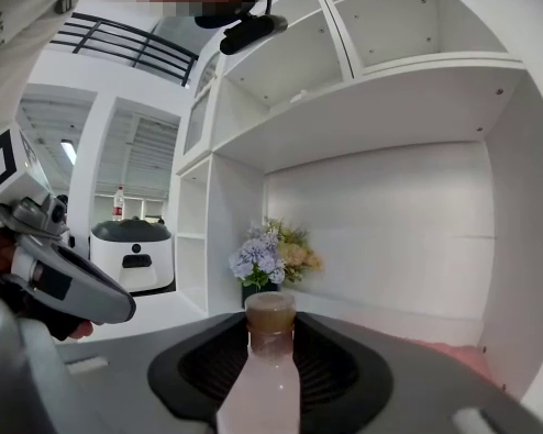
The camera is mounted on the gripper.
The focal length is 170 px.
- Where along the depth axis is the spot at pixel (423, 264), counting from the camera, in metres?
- Approx. 0.34 metres
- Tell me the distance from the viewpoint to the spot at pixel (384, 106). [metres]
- Approx. 0.27 metres
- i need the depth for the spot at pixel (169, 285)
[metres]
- Approx. 1.08 metres
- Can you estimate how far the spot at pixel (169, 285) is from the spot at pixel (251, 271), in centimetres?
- Approx. 103 centimetres
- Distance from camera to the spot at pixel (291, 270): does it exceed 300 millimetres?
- Yes
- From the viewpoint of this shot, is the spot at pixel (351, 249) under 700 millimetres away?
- Yes
